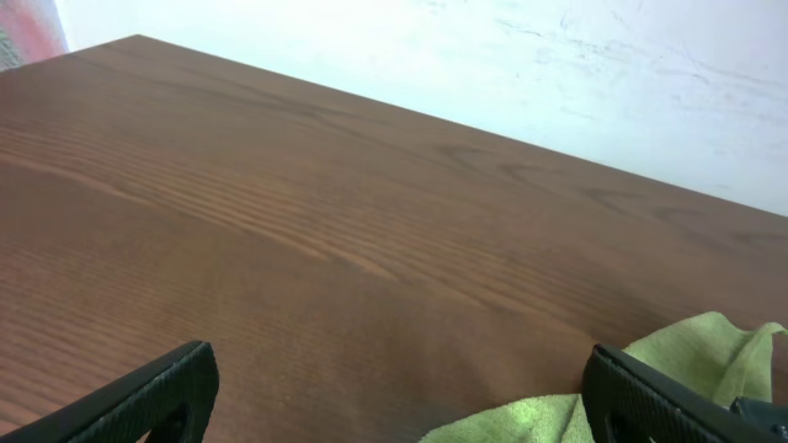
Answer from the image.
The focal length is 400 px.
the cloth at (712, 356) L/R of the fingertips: Right
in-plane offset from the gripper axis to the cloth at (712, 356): 25.3 cm to the right, 16.3 cm down
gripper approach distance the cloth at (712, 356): 16.7 cm
